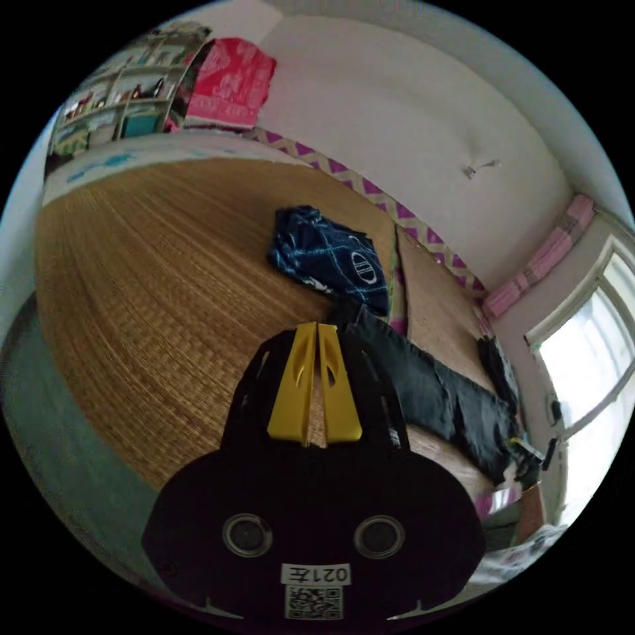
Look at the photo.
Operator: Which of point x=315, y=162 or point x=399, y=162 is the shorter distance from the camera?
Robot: Point x=399, y=162
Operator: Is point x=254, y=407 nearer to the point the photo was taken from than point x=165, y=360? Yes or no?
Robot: Yes
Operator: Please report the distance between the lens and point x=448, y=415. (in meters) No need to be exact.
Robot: 0.38 m
